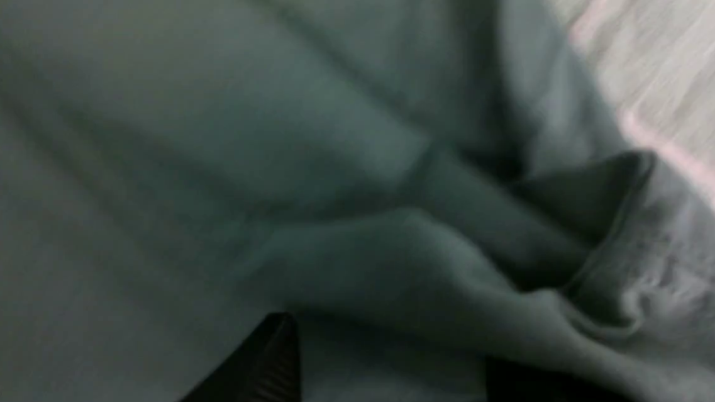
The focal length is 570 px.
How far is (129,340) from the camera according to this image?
0.460 ft

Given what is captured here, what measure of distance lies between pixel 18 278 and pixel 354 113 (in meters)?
0.090

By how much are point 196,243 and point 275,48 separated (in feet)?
0.166

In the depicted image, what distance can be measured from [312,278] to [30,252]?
0.070 m

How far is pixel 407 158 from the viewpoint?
5.10 inches

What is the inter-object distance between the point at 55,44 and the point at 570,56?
0.391 ft

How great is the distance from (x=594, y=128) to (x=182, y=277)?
4.01 inches

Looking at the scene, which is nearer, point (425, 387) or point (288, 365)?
point (288, 365)

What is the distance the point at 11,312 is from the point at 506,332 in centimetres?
11.6

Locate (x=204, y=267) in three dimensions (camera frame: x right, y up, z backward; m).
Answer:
(-0.037, -0.016, -0.140)

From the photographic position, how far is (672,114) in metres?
0.121

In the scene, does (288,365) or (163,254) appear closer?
(288,365)

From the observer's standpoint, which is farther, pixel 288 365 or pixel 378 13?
pixel 378 13

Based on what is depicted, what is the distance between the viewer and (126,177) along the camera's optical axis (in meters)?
0.141

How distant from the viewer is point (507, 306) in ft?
0.327

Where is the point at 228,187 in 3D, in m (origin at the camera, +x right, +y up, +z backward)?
(-0.031, 0.003, -0.137)

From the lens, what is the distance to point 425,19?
130mm

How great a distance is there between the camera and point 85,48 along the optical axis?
13.7 cm

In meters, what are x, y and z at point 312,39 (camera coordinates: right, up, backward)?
(-0.010, 0.038, -0.134)

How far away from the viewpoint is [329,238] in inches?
5.11

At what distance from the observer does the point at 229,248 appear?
0.139 meters
